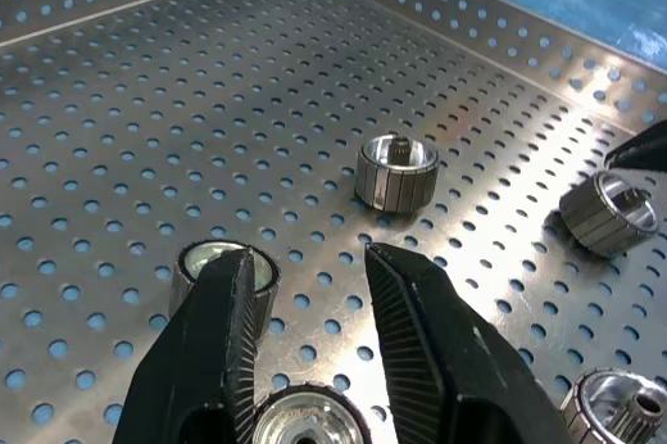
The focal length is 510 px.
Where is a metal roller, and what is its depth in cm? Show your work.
Position in the image: (396, 167)
Endpoints: (357, 167), (436, 180)
Apparent size = sqrt((436 - 357)^2 + (180 - 167)^2) = 80 px
Real size: about 3.6 cm
Distance from the camera = focal length * real size / apparent size = 510 * 3.6 / 80 = 22.9 cm
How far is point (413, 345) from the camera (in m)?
0.074
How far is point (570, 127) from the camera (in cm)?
31.4
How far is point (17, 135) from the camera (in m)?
0.240
